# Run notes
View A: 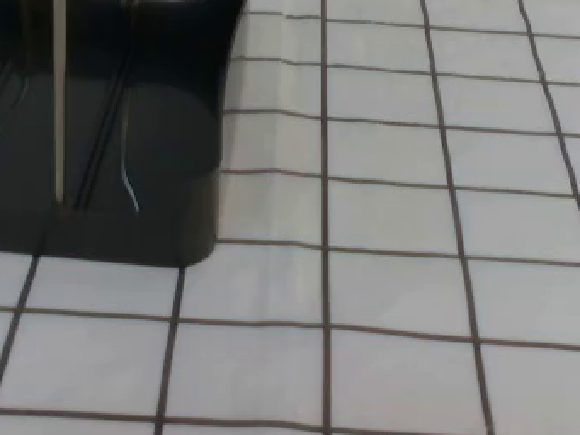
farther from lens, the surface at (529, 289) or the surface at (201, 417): surface at (529, 289)
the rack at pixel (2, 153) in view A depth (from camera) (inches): 15.4
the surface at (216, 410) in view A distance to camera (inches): 11.9
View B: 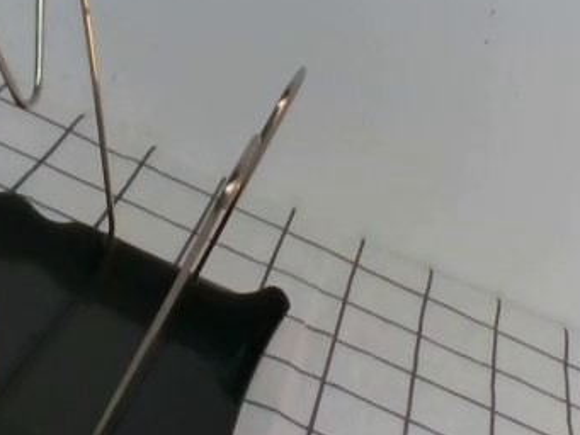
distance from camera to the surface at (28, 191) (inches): 22.7
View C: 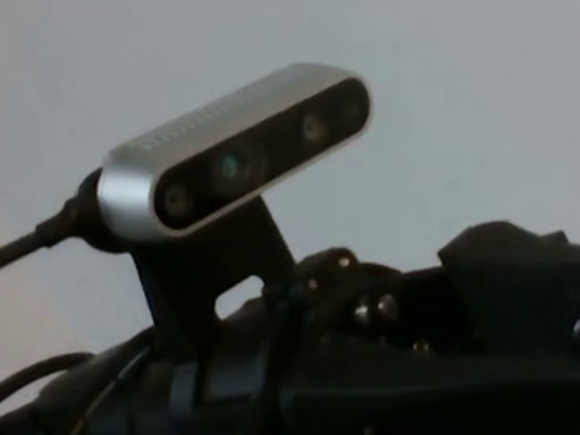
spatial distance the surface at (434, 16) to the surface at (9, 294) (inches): 20.3
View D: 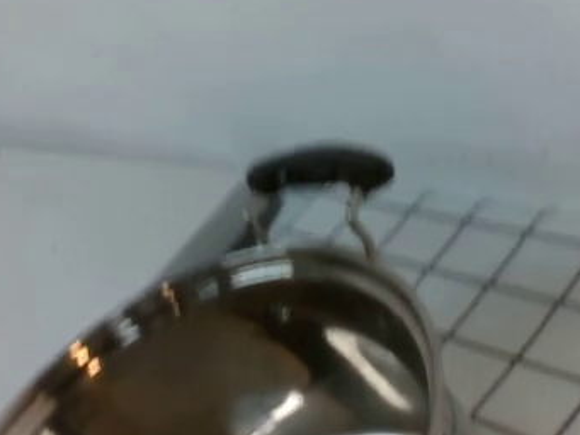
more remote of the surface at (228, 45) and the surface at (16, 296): surface at (16, 296)
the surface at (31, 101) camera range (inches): 41.6
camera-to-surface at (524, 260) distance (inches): 23.1
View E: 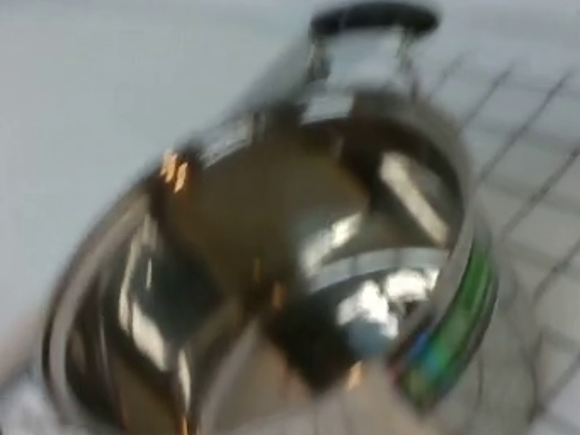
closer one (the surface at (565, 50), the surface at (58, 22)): surface at (565, 50)
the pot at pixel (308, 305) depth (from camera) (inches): 24.1
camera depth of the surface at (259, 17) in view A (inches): 18.9
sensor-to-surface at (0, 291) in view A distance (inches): 13.1
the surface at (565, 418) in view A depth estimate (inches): 12.2
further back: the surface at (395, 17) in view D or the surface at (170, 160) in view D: surface at (170, 160) in view D
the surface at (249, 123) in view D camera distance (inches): 29.9
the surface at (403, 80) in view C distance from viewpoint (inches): 30.2
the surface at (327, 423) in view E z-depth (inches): 15.6
